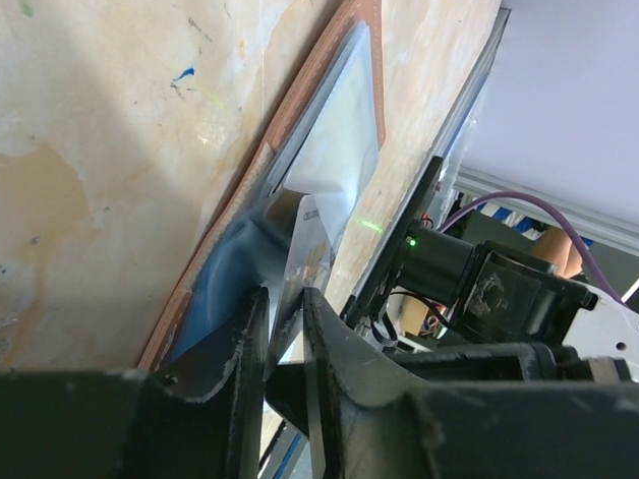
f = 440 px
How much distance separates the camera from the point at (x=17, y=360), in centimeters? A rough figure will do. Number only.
7
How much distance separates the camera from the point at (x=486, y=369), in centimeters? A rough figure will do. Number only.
14
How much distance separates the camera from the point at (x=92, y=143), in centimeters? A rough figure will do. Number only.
7
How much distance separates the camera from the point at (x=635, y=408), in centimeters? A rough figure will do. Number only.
3
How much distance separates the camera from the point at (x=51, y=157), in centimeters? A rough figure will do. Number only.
6
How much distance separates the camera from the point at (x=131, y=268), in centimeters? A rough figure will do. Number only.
9
